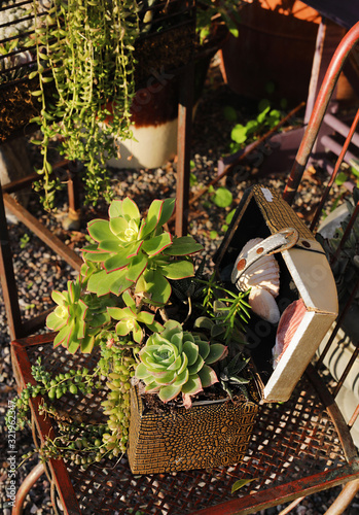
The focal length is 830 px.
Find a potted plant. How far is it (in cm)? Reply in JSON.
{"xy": [149, 350], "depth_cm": 97.4}
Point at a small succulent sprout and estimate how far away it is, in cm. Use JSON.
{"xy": [137, 251], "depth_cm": 95.7}
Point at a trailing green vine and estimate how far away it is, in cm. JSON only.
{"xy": [83, 383], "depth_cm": 113.9}
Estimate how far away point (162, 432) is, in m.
0.997
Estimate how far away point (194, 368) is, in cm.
96.5
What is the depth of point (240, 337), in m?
1.075
